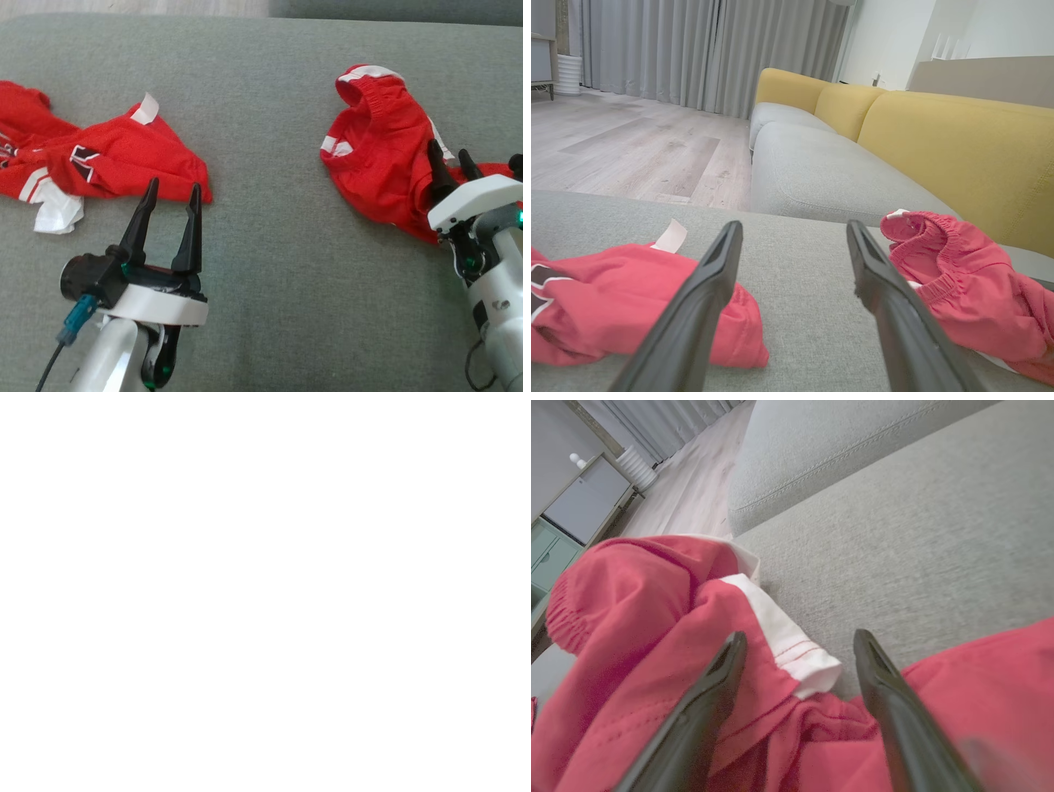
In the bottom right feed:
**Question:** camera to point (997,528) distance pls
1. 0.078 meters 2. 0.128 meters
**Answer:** 2

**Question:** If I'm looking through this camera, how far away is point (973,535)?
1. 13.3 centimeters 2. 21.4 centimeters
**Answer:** 1

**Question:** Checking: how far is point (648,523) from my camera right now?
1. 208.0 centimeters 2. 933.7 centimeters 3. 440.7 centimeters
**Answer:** 1

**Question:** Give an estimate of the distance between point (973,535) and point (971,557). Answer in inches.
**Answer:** 0.6 inches

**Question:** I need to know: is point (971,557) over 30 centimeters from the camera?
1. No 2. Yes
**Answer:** 1

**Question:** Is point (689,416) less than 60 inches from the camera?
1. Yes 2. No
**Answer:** 2

